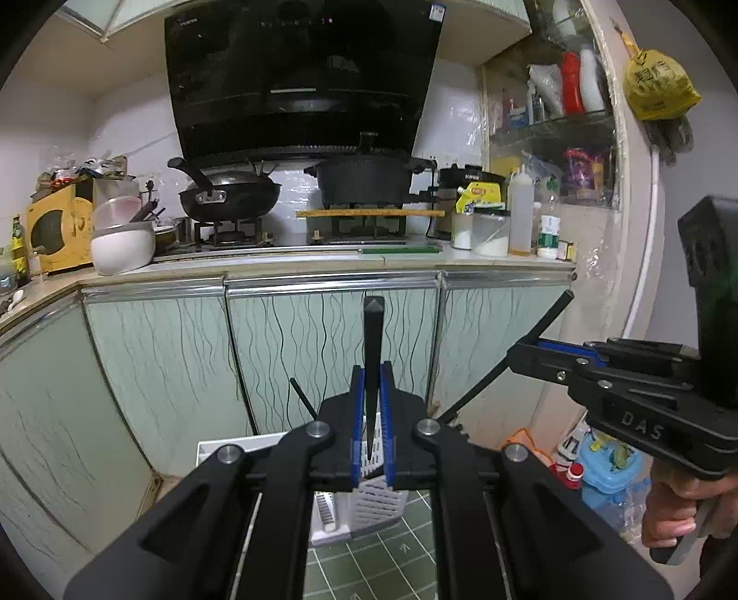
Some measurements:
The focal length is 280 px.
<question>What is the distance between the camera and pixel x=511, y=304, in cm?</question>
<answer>Approximately 63.8 centimetres.</answer>
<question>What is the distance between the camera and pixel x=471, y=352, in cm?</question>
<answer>Approximately 65.7 centimetres.</answer>
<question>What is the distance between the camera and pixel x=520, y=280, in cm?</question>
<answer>Approximately 62.3 centimetres.</answer>
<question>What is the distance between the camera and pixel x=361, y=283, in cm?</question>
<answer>Approximately 56.9 centimetres.</answer>
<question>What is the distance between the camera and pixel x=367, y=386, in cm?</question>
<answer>Approximately 11.4 centimetres.</answer>
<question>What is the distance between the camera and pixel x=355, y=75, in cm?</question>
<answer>Approximately 68.8 centimetres.</answer>
